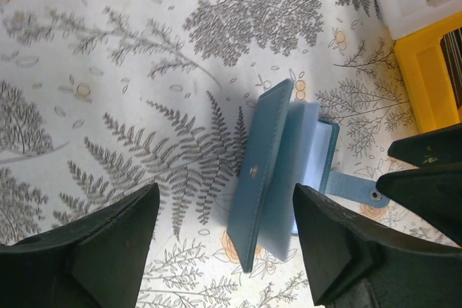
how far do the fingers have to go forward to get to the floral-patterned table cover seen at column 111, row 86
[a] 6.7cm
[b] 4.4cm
[a] 6.7cm

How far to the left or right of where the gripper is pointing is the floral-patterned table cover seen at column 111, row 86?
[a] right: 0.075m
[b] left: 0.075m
[b] left: 0.075m

